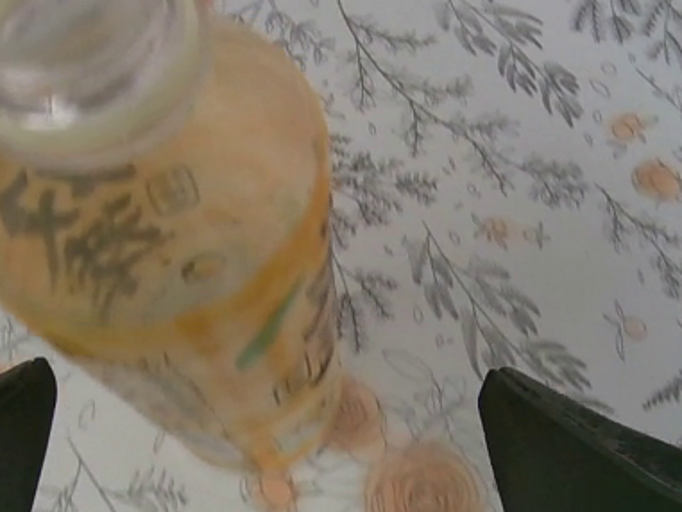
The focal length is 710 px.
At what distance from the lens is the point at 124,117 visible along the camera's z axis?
0.261 ft

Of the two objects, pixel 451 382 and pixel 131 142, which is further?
pixel 451 382

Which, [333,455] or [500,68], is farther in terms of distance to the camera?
[500,68]

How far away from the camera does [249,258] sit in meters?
0.101

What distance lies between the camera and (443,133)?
0.313 metres

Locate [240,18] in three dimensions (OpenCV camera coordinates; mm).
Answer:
(-48, -113, 340)

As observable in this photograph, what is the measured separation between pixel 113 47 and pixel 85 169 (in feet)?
0.055

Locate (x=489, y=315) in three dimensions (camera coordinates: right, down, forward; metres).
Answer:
(0.057, 0.024, 0.279)

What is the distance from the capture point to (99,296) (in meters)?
0.098

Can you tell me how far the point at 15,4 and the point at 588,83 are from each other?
11.41 inches

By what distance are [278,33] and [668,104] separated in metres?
0.176

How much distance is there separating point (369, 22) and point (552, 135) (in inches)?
3.92

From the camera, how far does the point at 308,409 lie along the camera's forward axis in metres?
0.193

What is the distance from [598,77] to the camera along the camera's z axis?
325 mm

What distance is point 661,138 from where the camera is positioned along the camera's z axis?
0.312 metres

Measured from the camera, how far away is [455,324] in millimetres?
278

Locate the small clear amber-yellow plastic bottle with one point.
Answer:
(145, 240)

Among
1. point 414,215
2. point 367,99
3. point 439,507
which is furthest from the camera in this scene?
point 367,99
